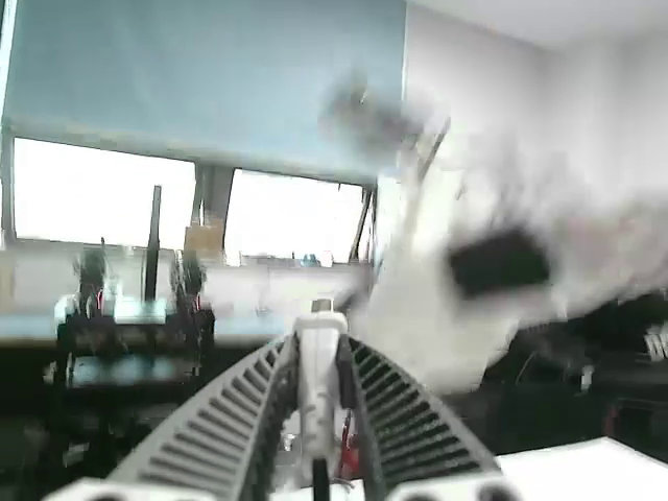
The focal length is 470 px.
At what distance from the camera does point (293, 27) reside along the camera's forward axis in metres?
2.062

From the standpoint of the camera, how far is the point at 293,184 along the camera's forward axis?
2.161m

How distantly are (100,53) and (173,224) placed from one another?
68.7cm

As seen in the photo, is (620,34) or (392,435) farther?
(620,34)

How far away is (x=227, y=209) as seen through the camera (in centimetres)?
205.9

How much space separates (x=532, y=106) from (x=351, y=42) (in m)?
1.113

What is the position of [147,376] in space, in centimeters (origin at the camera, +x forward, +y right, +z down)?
(127.2, -50.6, 33.5)

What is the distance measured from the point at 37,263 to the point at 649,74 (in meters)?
2.919

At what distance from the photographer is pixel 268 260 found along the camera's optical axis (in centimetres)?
212.7

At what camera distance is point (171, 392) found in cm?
129.2

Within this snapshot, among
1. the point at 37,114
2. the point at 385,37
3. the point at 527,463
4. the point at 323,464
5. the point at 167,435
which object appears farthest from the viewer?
the point at 385,37

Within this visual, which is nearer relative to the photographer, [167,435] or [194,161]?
[167,435]

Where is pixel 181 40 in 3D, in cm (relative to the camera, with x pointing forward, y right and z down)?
(186.5, -61.0, -83.6)

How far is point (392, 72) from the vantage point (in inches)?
88.56

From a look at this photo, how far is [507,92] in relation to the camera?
8.313ft

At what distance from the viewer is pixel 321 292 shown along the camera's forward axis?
218.4cm

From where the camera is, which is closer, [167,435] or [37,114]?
[167,435]

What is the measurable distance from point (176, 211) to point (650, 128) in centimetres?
231.2

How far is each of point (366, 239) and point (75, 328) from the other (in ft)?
4.664

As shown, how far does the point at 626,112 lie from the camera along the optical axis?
2.430 meters

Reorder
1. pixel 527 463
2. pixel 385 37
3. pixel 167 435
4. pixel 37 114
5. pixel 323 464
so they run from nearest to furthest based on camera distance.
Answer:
pixel 167 435 < pixel 323 464 < pixel 527 463 < pixel 37 114 < pixel 385 37

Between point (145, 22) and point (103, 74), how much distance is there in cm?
26.2

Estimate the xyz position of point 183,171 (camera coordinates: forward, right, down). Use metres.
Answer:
(1.982, -0.641, -0.337)
